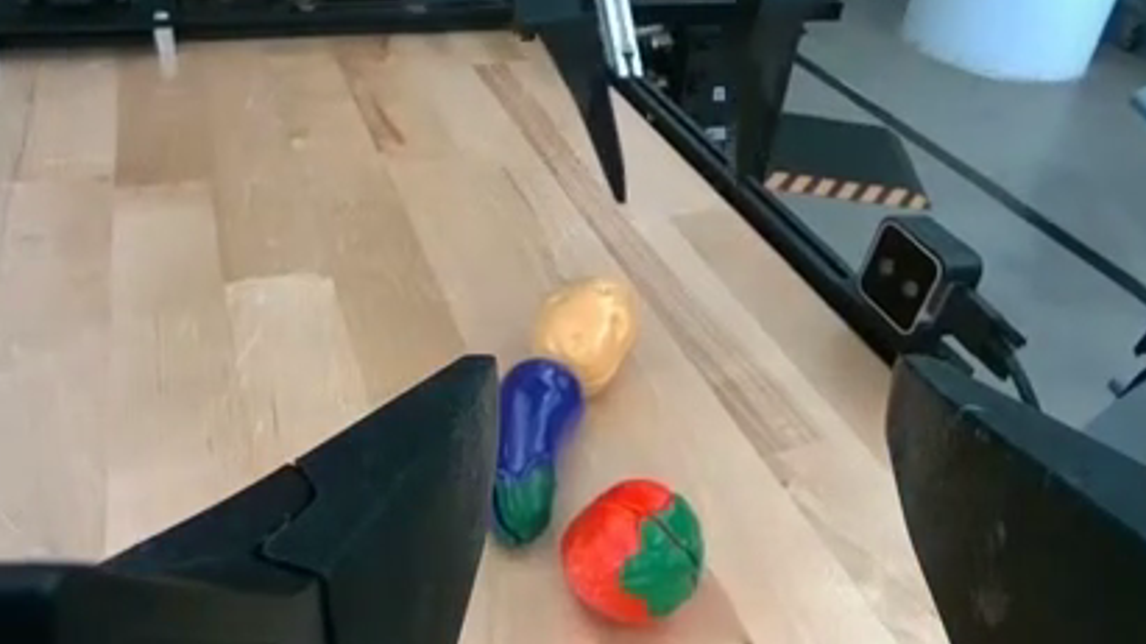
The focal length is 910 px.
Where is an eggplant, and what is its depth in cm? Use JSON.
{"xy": [536, 394], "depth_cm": 33.5}
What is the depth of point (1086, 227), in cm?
233.7
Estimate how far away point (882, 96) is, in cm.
293.0
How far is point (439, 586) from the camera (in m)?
0.083
